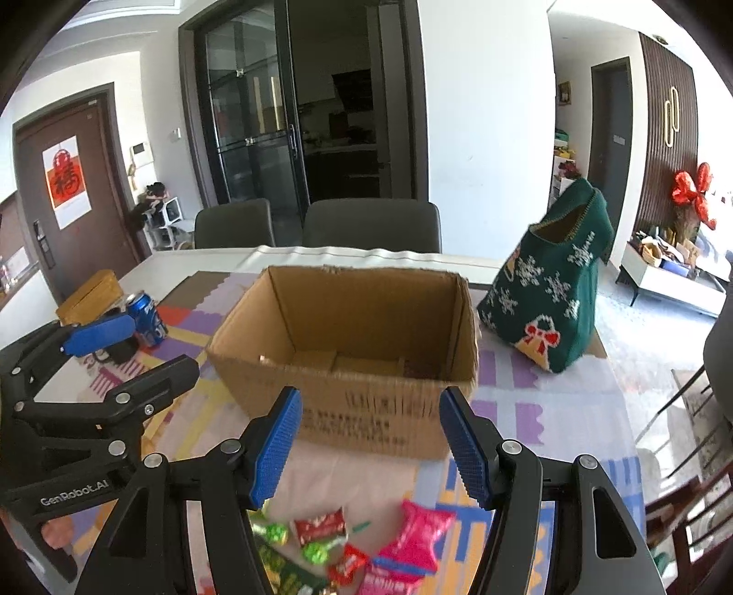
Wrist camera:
[request] Is distance camera to the pink packet at x=419, y=532 smaller than 10 cm?
[a] No [b] Yes
[reply] a
[request] Looking at this photo, what's the depth of the point at x=556, y=294?
[a] 43.6 cm [b] 29.6 cm [c] 64.1 cm [d] 94.4 cm
[reply] b
[request] Camera-to-point at x=517, y=301 range?
[a] 254.2 cm [b] 33.4 cm [c] 65.6 cm [d] 129.2 cm
[reply] b
[request] What is the distance between the camera and the point at x=265, y=136?
[a] 288.2 cm [b] 139.1 cm
[reply] b
[request] farther from camera: the point at x=500, y=203 than the point at x=352, y=308?
[a] Yes [b] No
[reply] a
